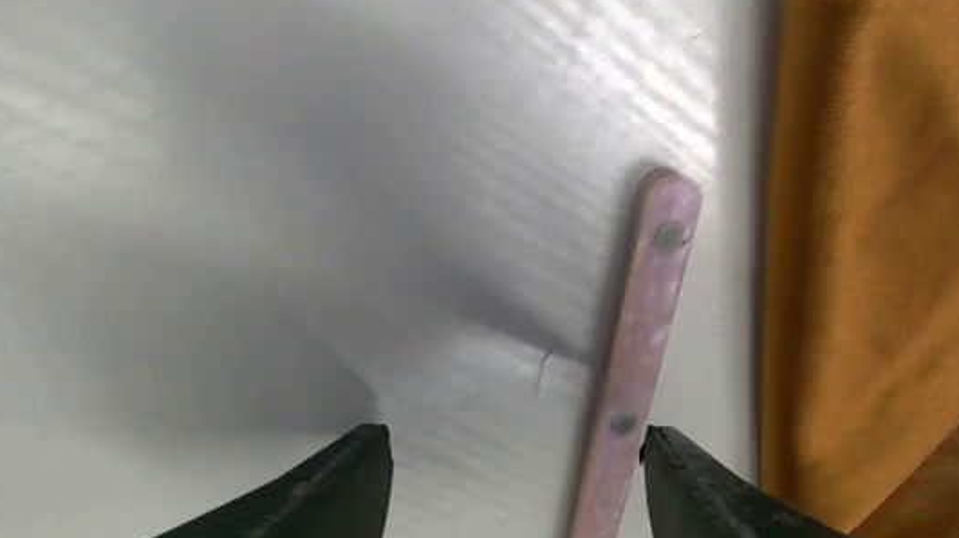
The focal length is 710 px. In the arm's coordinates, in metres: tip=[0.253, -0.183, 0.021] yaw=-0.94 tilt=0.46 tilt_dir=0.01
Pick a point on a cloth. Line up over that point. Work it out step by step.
Cloth: pixel (941, 298)
Going straight down, the gripper lands at: (501, 409)
Offset right in the picture: about 0.093 m
Offset up in the picture: about 0.025 m
Picture right, in the arm's axes = (cos(yaw), sin(yaw)) = (cos(-0.94), sin(-0.94)) = (0.590, -0.808)
Picture up, in the arm's axes = (-sin(yaw), cos(yaw)) = (0.808, 0.590)
Move = offset right * picture right + offset up * picture up = 0.093 * (0.590, -0.808) + 0.025 * (0.808, 0.590) = (0.075, -0.060) m
Target = tip + move = (0.253, -0.183) + (0.075, -0.060) = (0.328, -0.243) m
Distance to move = sqrt(0.075^2 + (-0.060)^2) = 0.096 m
Lined up before moving (within 0.02 m)? 0.096 >= 0.02, so no
